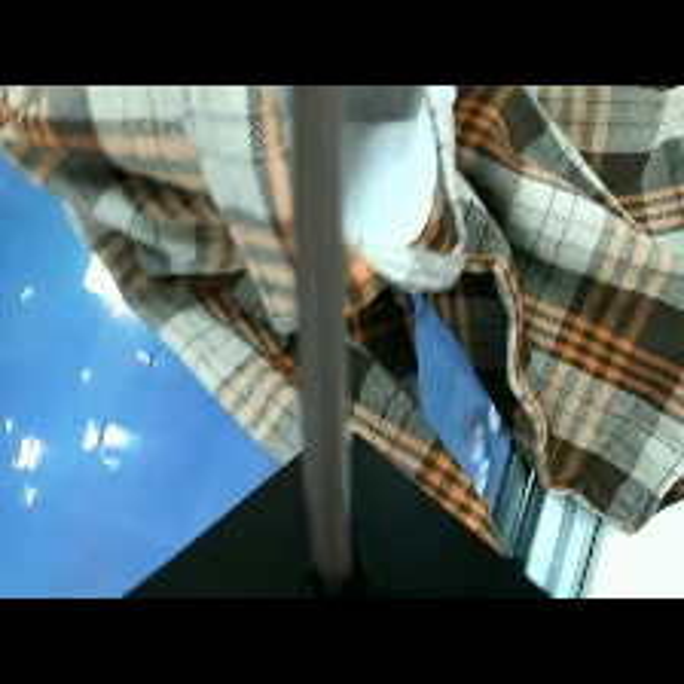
Let me know whether point column 676, row 462 is farther from the camera than 7 in. (Y/N)
Y

what is distance between point column 178, row 490 and point column 508, row 493
Use inches. Digits only.
8.2

What's the z-distance of point column 627, row 343 from the camera, in inches? Digits only.
17.1

What distance is point column 508, row 493 from the camera at, in inches? Digits only.
18.1

Depth to point column 178, row 490, please. Use inches. Digits only.
18.4

What is the direct line distance between point column 676, row 462 and point column 627, row 343, in inches? Digits only.
2.9

From point column 59, row 273, how far is point column 50, row 361, in inches? Digits only.
2.3

Please tell me the depth of point column 59, row 273 as seen from the camera. Use inches. Digits only.
18.9

